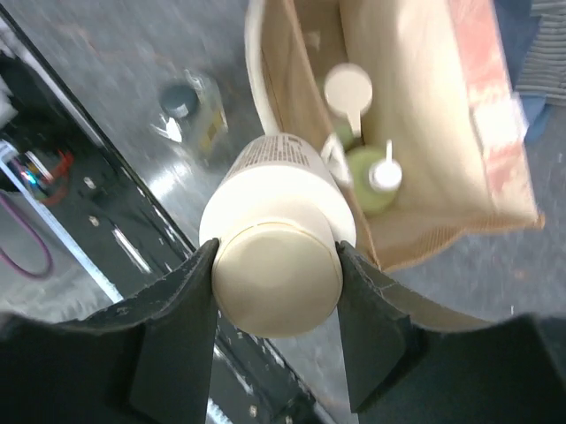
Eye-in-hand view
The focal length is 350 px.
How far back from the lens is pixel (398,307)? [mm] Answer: 80 millimeters.
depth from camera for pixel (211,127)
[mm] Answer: 400 millimeters.
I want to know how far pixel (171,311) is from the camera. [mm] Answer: 78 millimeters.
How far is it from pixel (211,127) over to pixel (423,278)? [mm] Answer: 380 millimeters.
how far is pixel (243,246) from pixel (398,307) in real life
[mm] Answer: 57 millimeters.
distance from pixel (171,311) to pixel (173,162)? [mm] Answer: 443 millimeters.
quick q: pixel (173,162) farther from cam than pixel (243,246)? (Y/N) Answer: Y.
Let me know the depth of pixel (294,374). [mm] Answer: 505 millimeters.
